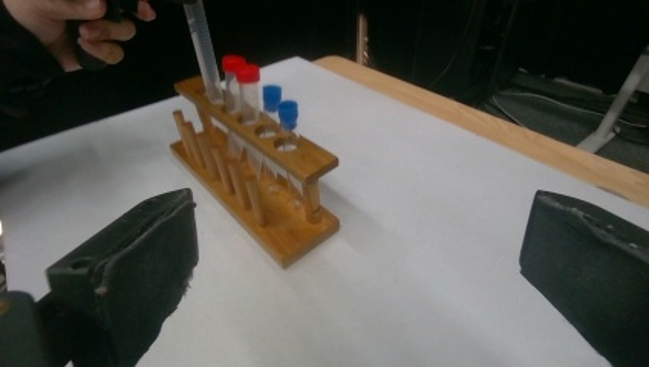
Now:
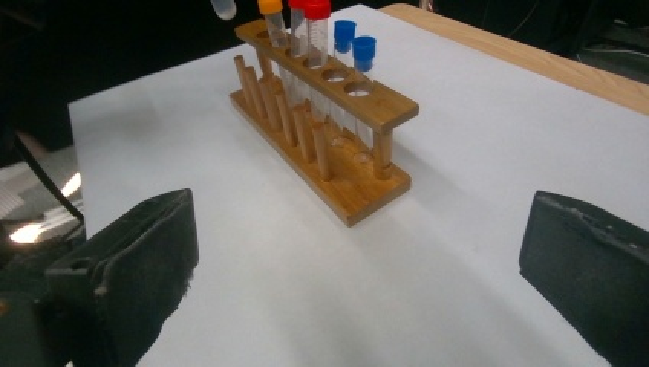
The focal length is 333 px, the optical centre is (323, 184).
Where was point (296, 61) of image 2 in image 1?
[231, 118]
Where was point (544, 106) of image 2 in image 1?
[452, 150]
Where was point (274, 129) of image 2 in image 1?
[213, 178]
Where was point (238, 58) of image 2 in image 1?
[177, 113]
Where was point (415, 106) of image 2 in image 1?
[335, 159]
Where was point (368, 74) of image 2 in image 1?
[293, 130]
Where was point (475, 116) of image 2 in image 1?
[396, 161]
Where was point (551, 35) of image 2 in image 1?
[470, 81]
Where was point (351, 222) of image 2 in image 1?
[285, 264]
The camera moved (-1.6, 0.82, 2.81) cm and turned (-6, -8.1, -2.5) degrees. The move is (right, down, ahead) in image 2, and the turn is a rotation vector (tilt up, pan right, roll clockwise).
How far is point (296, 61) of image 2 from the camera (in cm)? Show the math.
In image 1: (231, 118)
Lens distortion: small
Without the rotation = (231, 118) rotated by (6, 8.1, 2.5) degrees = (282, 80)
Disparity in y = 80 - 61 = 19 px
Pixels from centre = 80 - 184 = -104 px
Depth = (focal length * move down - pixels from centre * move ahead) / disparity = (333 * 0.82 - (-104) * 2.81) / 19 = (273.06 - (-292.24)) / 19 = 565.3 / 19 = 29.8 cm
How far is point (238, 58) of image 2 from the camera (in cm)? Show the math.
In image 1: (177, 113)
Lens distortion: small
Without the rotation = (177, 113) rotated by (6, 8.1, 2.5) degrees = (231, 75)
Disparity in y = 75 - 58 = 17 px
Pixels from centre = 75 - 184 = -109 px
Depth = (focal length * move down - pixels from centre * move ahead) / disparity = (333 * 0.82 - (-109) * 2.81) / 17 = (273.06 - (-306.29)) / 17 = 579.35 / 17 = 34.1 cm
